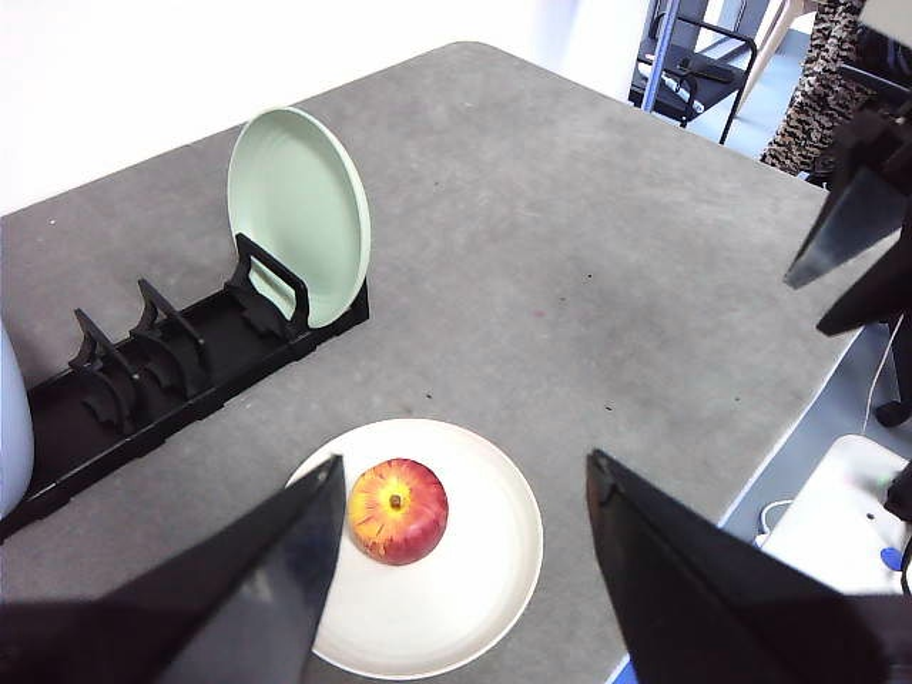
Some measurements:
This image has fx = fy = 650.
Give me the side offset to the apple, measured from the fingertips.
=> left by 52 millimeters
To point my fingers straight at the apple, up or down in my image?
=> down
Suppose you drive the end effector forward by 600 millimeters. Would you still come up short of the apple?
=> no
